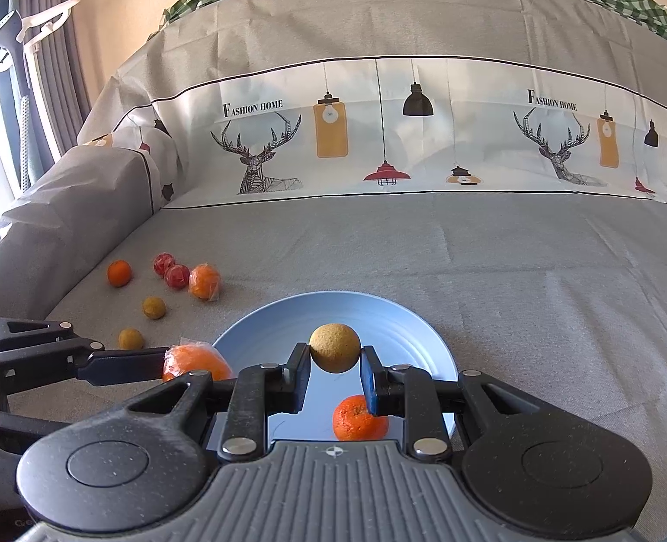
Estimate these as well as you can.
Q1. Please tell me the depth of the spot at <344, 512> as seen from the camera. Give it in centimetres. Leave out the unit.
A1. 3.8

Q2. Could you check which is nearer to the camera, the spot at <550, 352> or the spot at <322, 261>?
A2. spot at <550, 352>

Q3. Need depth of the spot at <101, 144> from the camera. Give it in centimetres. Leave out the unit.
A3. 52.7

